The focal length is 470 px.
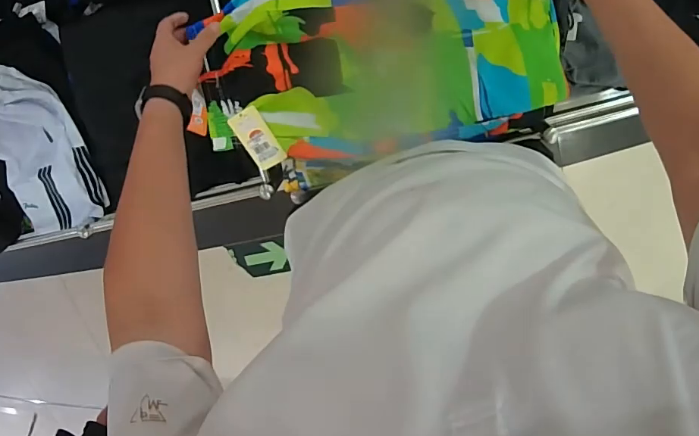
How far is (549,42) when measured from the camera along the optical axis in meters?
0.509

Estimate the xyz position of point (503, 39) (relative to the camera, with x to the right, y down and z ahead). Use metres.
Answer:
(0.185, -0.212, 0.511)

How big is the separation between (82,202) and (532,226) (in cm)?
77.7

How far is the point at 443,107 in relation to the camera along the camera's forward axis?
58.3cm

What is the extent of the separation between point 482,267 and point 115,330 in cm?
29.9

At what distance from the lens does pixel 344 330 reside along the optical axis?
0.275 metres

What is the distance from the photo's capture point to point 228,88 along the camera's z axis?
0.580 meters

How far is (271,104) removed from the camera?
58.7 centimetres

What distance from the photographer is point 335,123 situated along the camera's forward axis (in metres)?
0.620

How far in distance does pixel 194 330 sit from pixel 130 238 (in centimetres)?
10.4

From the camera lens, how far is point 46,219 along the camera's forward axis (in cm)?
81.0

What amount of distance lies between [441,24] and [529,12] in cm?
11.1

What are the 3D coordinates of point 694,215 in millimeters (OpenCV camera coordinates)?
(272, 10, 298)

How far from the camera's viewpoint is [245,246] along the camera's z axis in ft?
5.758

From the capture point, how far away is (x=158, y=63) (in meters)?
0.504

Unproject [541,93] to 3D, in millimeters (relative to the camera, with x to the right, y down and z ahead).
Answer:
(238, -151, 531)

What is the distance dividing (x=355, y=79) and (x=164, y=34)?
10.10 inches
